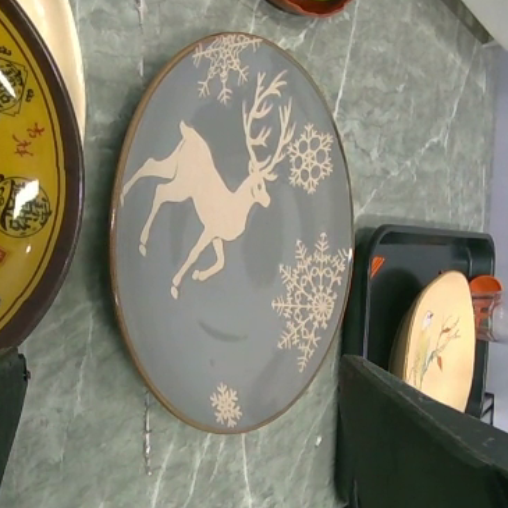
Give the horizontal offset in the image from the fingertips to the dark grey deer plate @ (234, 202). For the dark grey deer plate: 0.022 metres to the right.
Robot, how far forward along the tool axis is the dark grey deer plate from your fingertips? About 0.155 metres along the axis.
